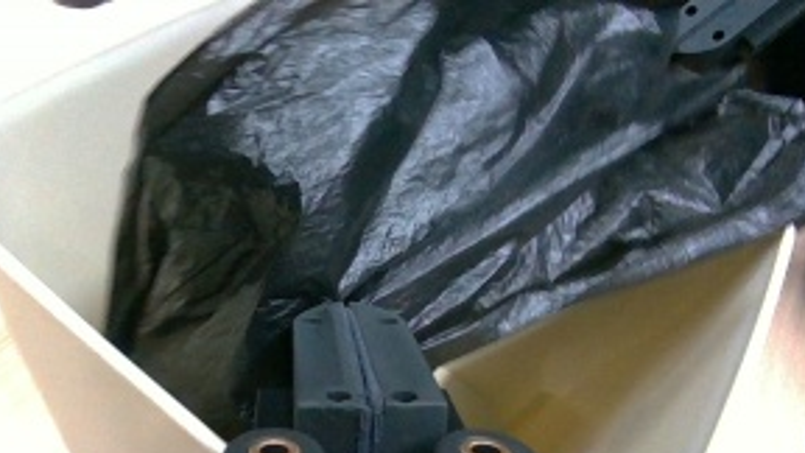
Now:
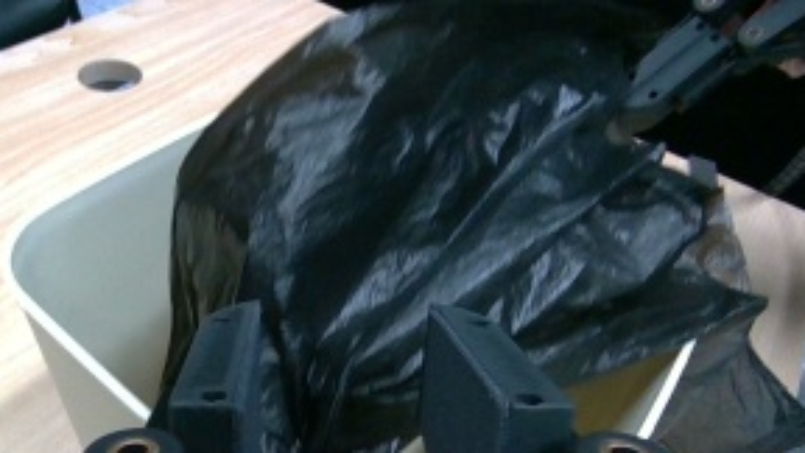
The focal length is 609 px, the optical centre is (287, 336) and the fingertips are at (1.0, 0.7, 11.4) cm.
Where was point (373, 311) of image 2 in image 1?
[387, 261]
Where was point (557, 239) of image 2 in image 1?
[609, 171]
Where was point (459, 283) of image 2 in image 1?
[489, 224]
